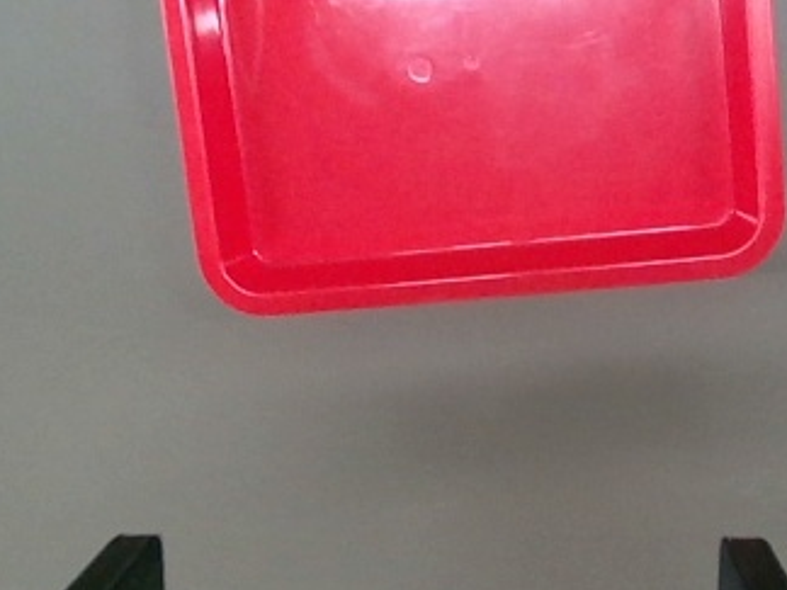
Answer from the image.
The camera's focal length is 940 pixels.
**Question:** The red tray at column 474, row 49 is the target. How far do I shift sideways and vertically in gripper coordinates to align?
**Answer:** 0.7 centimetres left and 11.6 centimetres up

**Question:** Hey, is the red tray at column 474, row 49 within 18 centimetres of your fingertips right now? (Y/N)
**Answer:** N

